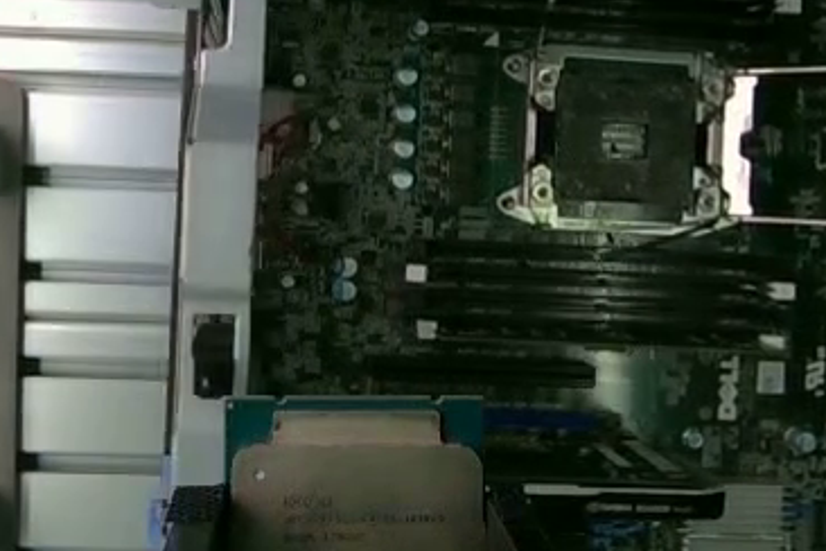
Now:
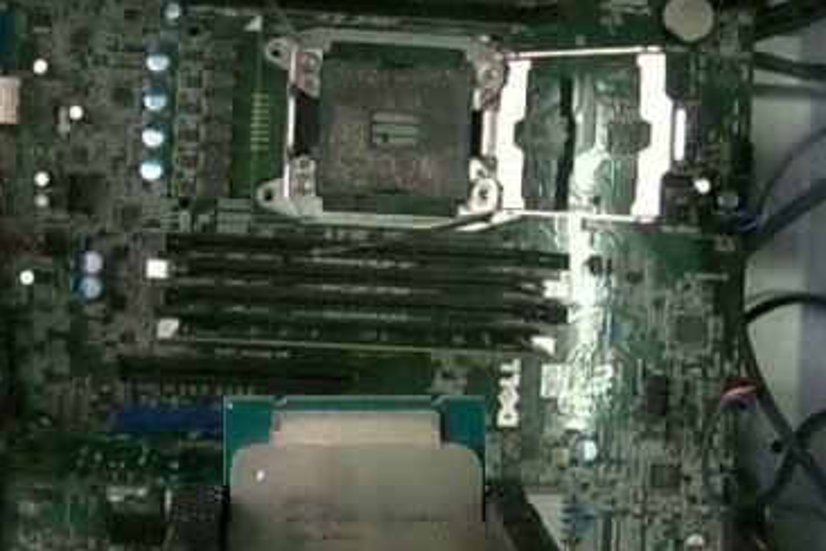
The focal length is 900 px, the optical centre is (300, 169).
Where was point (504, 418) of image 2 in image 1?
[724, 412]
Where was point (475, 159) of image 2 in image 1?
[698, 168]
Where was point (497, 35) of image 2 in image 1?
[717, 51]
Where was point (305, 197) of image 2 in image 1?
[542, 205]
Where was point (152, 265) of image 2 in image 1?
[411, 269]
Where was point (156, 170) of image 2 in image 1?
[408, 179]
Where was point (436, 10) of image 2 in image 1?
[661, 28]
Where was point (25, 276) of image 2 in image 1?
[286, 280]
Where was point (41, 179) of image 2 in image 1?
[301, 188]
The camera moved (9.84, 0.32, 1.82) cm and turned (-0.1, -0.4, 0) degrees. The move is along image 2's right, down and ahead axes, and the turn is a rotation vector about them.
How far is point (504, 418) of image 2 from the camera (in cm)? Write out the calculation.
Same point in image 1: (724, 412)
Lens distortion: small
Corrected for the turn = (724, 412) rotated by (0.1, 0.4, 0) degrees = (732, 411)
Parallax in x = 732 - 504 = 228 px
Pixels from centre = 732 - 300 = 432 px
Depth = (focal length · move right - pixels from centre · move ahead) / parallax = (900 · 9.84 - 432 · 1.82) / 228 = (8856 - 786.24) / 228 = 8069.76 / 228 = 35.4 cm
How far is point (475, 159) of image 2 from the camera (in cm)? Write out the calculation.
Same point in image 1: (698, 168)
Lens distortion: small
Corrected for the turn = (698, 168) rotated by (0.1, 0.4, 0) degrees = (706, 166)
Parallax in x = 706 - 475 = 231 px
Pixels from centre = 706 - 300 = 406 px
Depth = (focal length · move right - pixels from centre · move ahead) / parallax = (900 · 9.84 - 406 · 1.82) / 231 = (8856 - 738.92) / 231 = 8117.08 / 231 = 35.1 cm
